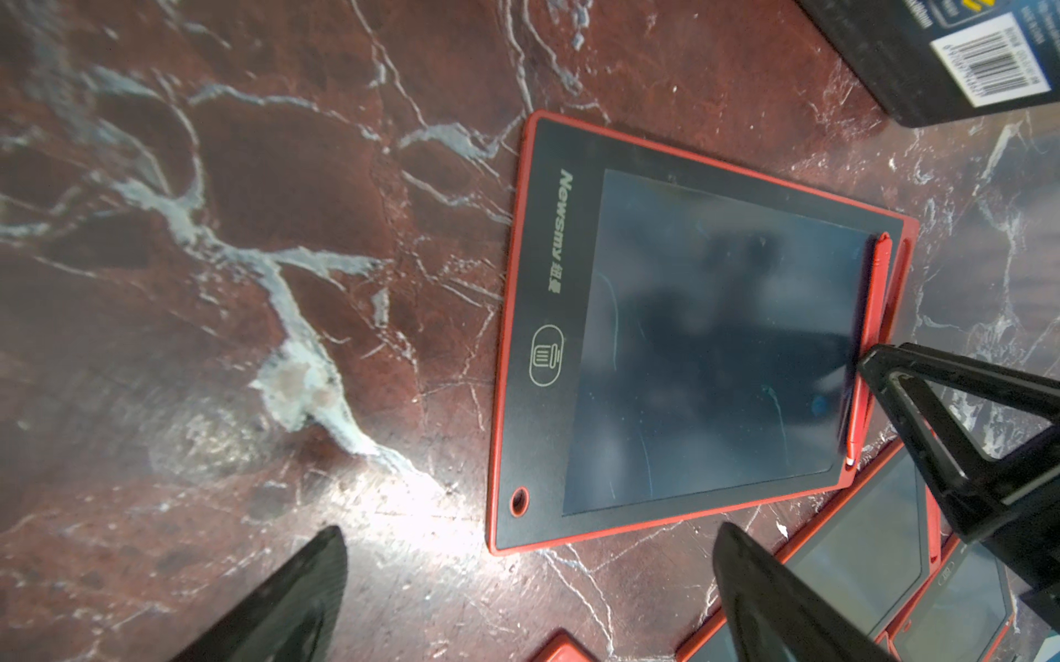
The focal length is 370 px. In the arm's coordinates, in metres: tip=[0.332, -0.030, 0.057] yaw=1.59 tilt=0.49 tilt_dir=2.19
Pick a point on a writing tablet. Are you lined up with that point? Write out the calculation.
Writing tablet: pixel (704, 286)
Spot straight below the gripper: (484, 462)
Offset right in the picture ≈ 0.093 m
Offset up in the picture ≈ 0.053 m
Picture right, in the arm's axes = (cos(yaw), sin(yaw)) = (cos(1.59), sin(1.59)) = (-0.019, 1.000)
Picture up, in the arm's axes = (-sin(yaw), cos(yaw)) = (-1.000, -0.019)
Move = offset right × picture right + offset up × picture up = 0.093 × (-0.019, 1.000) + 0.053 × (-1.000, -0.019) = (-0.055, 0.092) m
Goal = tip + move = (0.332, -0.030) + (-0.055, 0.092) = (0.277, 0.062) m
Length of the move = √((-0.055)² + 0.092²) = 0.107 m
Lined up (within 0.02 m)? 0.107 ≥ 0.02, so no
